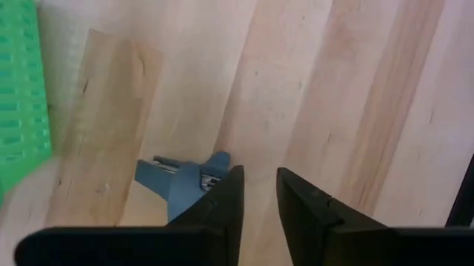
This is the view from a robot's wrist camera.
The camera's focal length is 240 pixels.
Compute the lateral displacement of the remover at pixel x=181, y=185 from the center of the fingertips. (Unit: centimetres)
3.8 to the left
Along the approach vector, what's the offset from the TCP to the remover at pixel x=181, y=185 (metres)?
0.006
